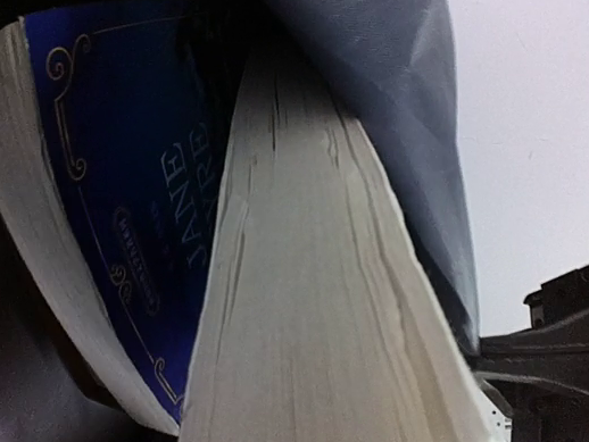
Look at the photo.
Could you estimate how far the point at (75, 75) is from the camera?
7.8 cm.
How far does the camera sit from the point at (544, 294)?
Around 18.8 cm.
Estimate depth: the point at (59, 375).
It's roughly 15.1 cm from the lens.
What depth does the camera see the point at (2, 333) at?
Estimated at 12.3 cm.
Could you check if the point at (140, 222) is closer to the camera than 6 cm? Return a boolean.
false
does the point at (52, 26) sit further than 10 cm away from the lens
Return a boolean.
false
